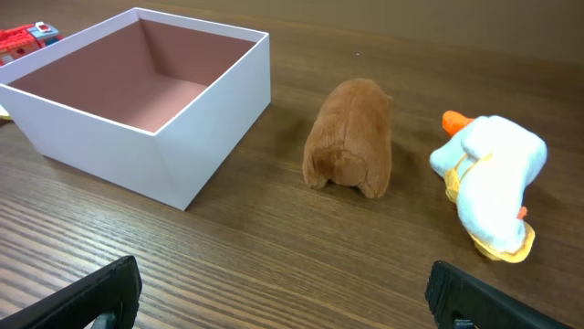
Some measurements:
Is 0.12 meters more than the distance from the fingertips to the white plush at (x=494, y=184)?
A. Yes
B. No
B.
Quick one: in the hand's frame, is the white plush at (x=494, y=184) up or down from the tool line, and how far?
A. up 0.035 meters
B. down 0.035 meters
B.
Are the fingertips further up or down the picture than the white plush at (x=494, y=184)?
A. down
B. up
A.
